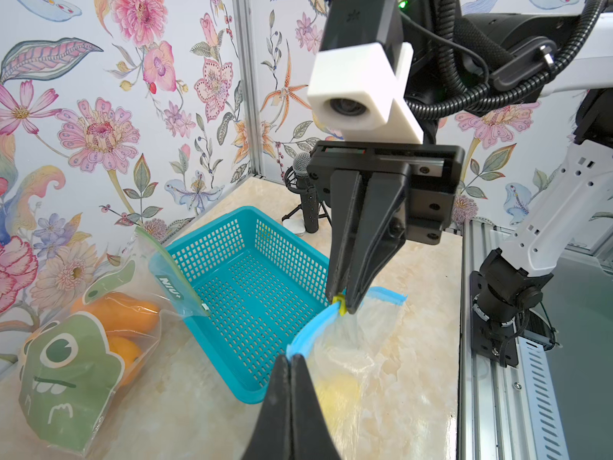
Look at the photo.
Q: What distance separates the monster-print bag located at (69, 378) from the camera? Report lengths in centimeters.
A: 33.3 cm, roughly.
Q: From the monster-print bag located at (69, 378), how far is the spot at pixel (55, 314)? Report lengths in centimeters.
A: It's about 25.2 cm.
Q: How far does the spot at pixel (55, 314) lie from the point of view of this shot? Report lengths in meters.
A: Roughly 0.496 m from the viewpoint.
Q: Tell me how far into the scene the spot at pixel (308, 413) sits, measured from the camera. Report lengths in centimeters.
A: Somewhere near 6.9 cm.
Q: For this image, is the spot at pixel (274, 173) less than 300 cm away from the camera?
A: Yes
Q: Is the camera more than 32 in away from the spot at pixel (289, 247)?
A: No
